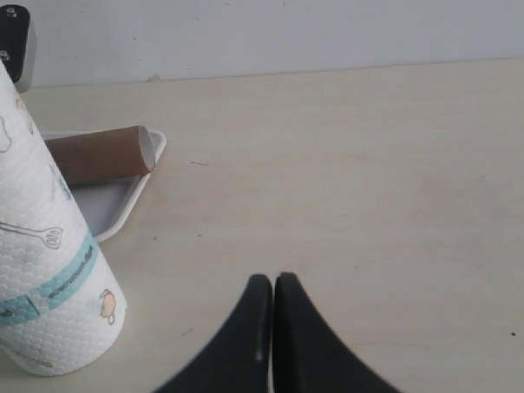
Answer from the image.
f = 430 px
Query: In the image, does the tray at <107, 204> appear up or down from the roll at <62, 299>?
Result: Up
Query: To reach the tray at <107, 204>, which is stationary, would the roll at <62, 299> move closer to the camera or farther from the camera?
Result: Farther
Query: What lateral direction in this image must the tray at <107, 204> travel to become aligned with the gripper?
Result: Right
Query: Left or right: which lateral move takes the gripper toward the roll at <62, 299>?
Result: Left
